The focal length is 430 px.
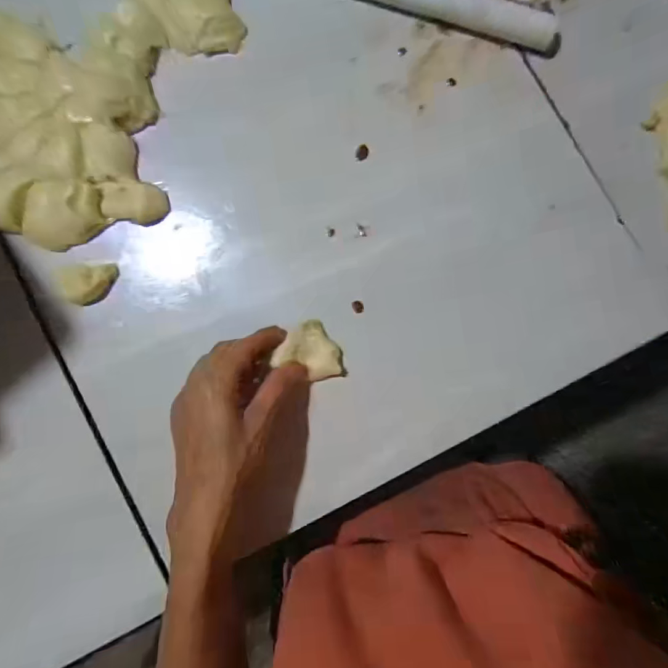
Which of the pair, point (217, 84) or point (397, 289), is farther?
point (397, 289)

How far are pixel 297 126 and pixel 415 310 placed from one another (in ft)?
0.732

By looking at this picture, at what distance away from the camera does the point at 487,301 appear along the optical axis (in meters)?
0.439

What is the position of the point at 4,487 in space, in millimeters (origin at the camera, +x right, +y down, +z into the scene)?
(-313, 144, 405)

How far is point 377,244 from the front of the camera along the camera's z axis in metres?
0.461

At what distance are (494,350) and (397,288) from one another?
0.380ft

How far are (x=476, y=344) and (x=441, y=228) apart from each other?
12.3 cm

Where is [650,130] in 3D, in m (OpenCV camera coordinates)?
(0.273, -0.177, 0.379)

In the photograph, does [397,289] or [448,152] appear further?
[397,289]

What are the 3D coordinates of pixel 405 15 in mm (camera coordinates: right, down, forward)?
(65, -289, 383)

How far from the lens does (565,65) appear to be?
1.248ft

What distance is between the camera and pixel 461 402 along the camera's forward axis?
1.458 feet

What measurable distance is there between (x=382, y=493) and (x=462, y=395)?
0.137 metres

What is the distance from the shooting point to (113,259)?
386 millimetres

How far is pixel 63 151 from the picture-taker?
361 millimetres

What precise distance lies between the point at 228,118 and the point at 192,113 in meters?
0.033

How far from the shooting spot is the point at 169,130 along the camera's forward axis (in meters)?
0.384

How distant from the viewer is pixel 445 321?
45.6 centimetres

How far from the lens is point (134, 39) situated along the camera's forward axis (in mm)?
372

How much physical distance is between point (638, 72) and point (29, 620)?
0.763 metres

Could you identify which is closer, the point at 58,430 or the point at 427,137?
the point at 427,137
